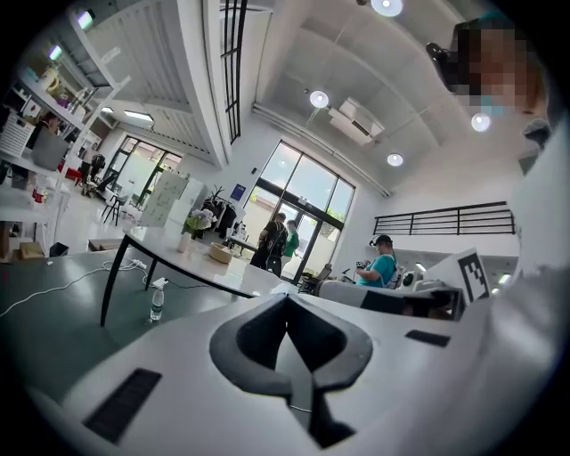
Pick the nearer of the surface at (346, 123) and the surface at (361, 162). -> the surface at (346, 123)
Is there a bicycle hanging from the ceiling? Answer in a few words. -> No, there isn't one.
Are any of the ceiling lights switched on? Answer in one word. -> Yes
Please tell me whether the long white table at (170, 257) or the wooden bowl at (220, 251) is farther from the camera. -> the wooden bowl
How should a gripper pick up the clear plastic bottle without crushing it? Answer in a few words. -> Gently, around its middle, keeping it upright.
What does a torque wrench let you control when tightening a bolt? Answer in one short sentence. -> It lets you control how much turning force is applied to the bolt.
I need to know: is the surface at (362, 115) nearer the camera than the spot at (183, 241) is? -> no
